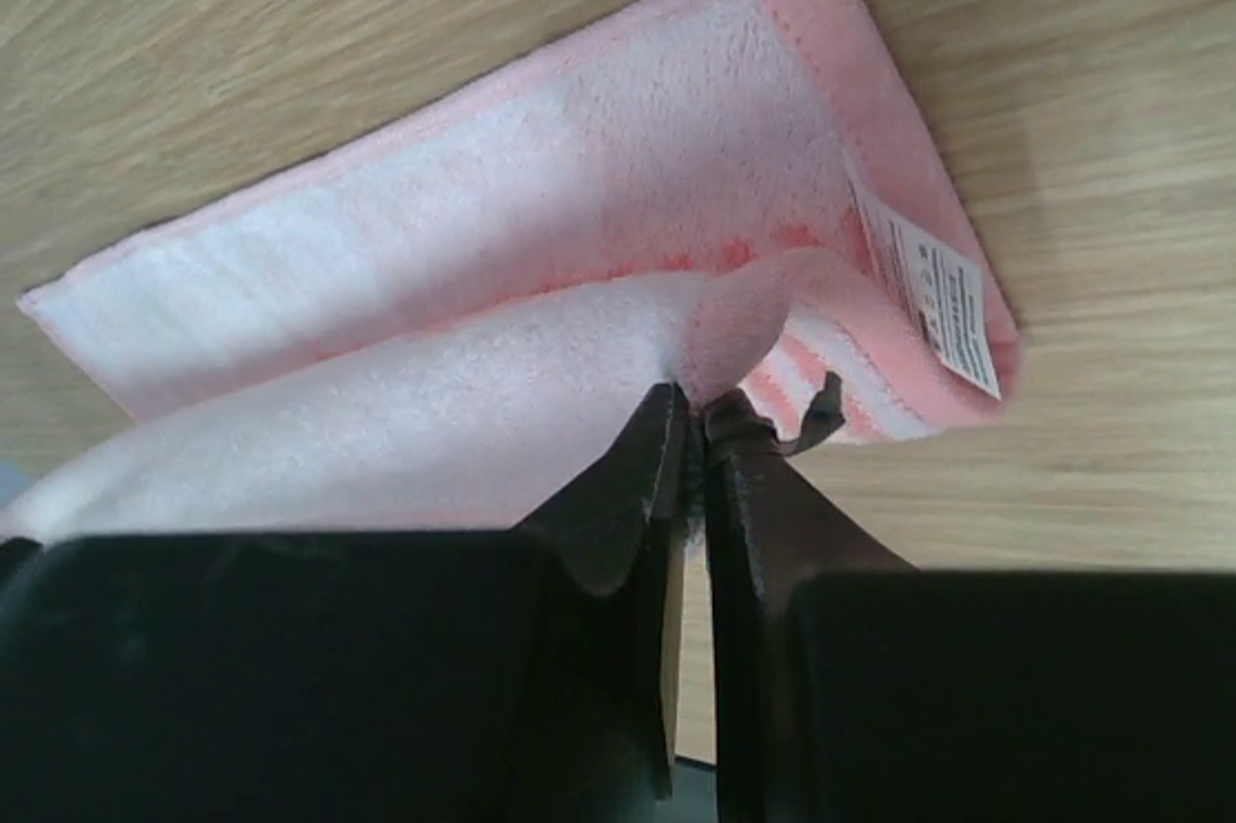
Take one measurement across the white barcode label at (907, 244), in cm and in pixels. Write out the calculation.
Real size ~ 5.1 cm
Edges: (850, 168), (991, 356)
Size in pixels = sqrt((991 - 850)**2 + (356 - 168)**2) = 235 px
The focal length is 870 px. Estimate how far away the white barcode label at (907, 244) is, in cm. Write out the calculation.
Depth = focal length * real size / size in pixels = 870 * 5.1 / 235 = 18.9 cm
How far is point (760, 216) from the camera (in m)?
0.195
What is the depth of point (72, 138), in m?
0.305
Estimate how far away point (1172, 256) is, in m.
0.161
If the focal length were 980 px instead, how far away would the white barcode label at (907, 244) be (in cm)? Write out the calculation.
Depth = focal length * real size / size in pixels = 980 * 5.1 / 235 = 21.3 cm
